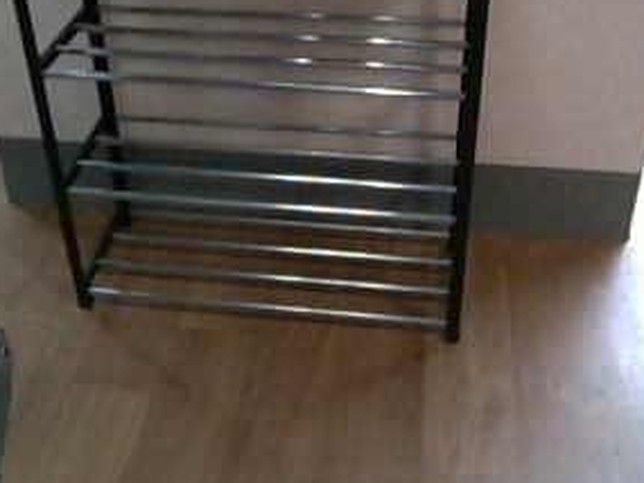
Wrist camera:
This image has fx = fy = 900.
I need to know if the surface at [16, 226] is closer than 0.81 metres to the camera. no
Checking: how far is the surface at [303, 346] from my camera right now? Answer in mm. 1183 millimetres
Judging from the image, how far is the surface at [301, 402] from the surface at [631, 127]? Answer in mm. 563 millimetres
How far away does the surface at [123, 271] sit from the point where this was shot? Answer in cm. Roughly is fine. 128 centimetres
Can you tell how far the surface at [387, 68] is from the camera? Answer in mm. 1156 millimetres
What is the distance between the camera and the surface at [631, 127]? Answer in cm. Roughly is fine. 119 centimetres
